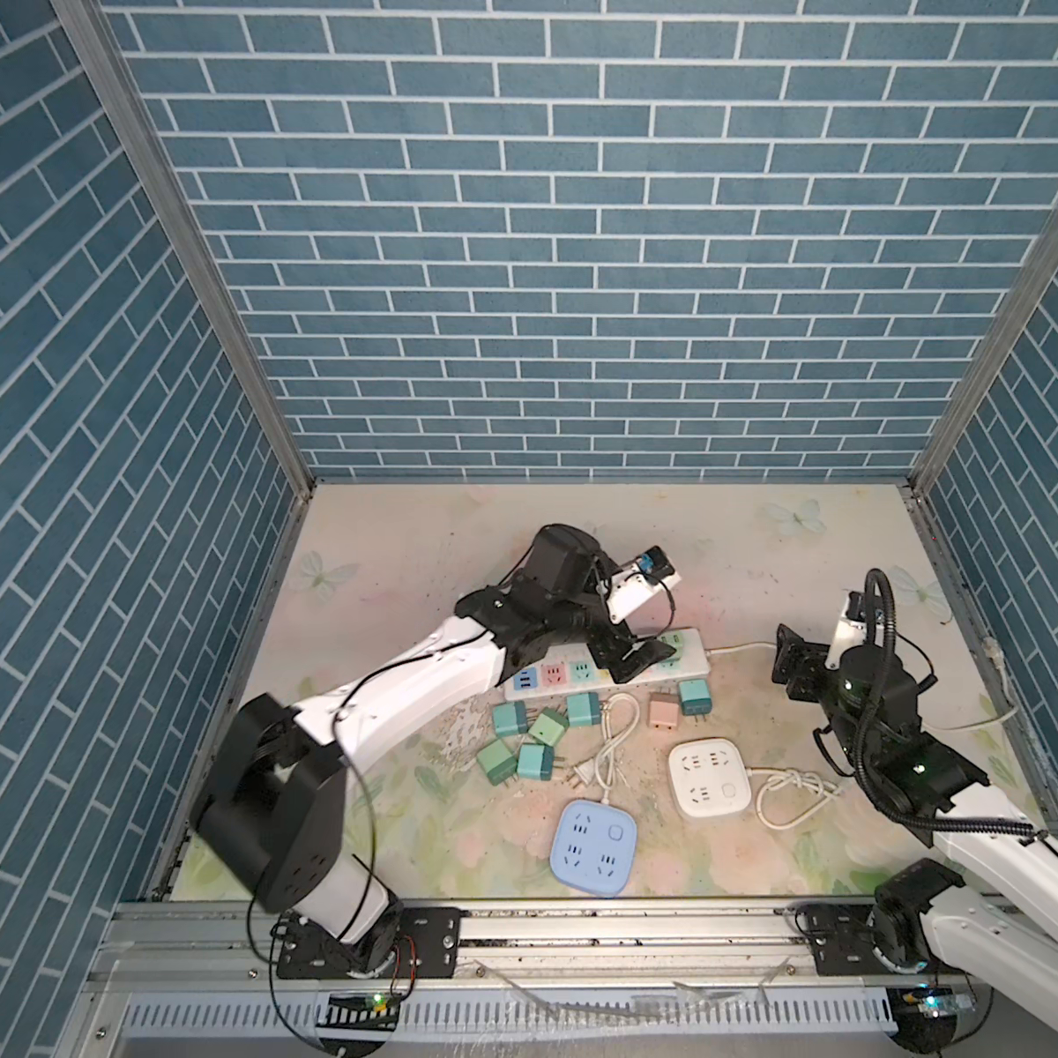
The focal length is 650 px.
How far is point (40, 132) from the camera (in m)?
0.689
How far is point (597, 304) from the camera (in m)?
0.990
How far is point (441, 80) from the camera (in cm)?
76.5
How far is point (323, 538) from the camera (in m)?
1.163
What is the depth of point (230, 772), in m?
0.455
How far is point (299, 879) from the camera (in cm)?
45.2
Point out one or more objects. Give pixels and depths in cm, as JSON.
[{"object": "aluminium base rail", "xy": [552, 971], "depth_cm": 74.5}, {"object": "white square power socket", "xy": [710, 775], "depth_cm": 85.7}, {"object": "blue square power socket", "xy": [592, 849], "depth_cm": 79.6}]
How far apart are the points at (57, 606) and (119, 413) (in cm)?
24.0
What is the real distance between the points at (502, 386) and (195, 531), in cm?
51.8
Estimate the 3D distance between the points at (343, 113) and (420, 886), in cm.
95.3
